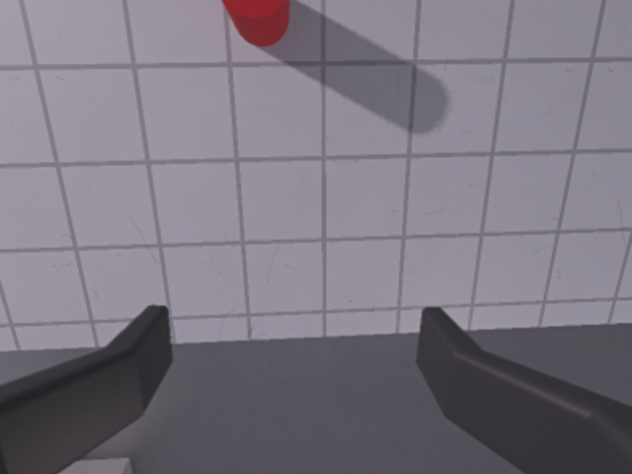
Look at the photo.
**Question:** Looking at this photo, what's the depth of point 451,143?
**Answer:** Roughly 19.9 cm

**Question:** Which sits closer to the camera, point 539,126 or point 420,386, in this frame?
**Answer:** Point 539,126

**Question:** Distance of point 605,198 from the lens?
**Answer:** Roughly 21.6 cm

**Question:** Please estimate how far point 451,143 lies from point 422,196.
**Answer:** Roughly 3.2 cm

